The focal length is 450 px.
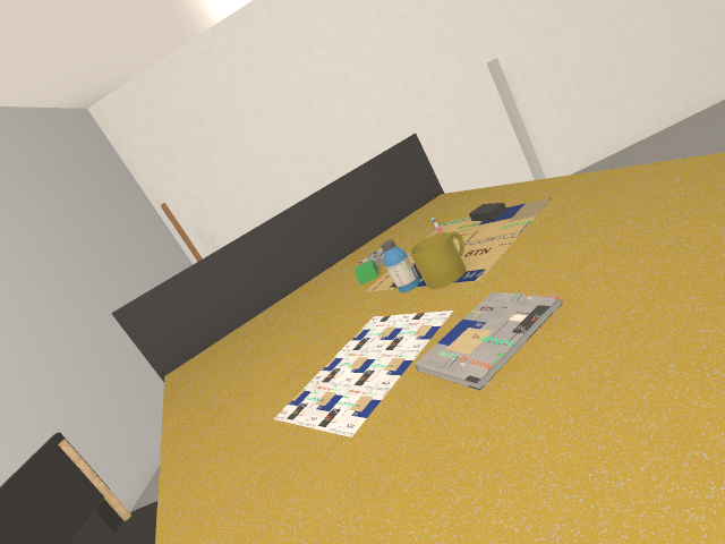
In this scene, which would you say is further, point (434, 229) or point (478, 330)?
point (434, 229)

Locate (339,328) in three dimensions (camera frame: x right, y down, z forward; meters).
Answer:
(-0.051, 0.123, 0.988)

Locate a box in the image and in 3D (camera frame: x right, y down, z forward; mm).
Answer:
(487, 212), at (309, -147, 1109)

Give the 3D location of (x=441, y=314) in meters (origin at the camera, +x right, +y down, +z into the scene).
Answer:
(0.140, 0.076, 0.802)

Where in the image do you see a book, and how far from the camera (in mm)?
(487,338), 637 mm

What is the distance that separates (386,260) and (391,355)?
26.1 cm

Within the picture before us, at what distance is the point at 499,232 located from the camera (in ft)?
3.32

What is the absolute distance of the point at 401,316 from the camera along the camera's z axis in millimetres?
877

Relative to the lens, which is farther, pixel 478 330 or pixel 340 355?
pixel 340 355

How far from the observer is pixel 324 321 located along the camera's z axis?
1074 millimetres

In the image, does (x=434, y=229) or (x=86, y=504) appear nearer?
(x=434, y=229)

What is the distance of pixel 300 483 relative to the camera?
0.58 m

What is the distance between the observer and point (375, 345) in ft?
2.70

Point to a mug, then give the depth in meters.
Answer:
(440, 260), 0.881 meters

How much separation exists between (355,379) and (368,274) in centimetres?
45.4

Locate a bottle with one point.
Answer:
(399, 266)

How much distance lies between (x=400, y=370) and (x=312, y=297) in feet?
2.11

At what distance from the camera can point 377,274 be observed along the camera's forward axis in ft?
3.86

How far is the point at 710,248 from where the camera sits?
58.6 centimetres

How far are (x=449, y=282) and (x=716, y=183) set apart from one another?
18.32 inches

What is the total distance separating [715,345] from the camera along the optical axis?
1.465ft
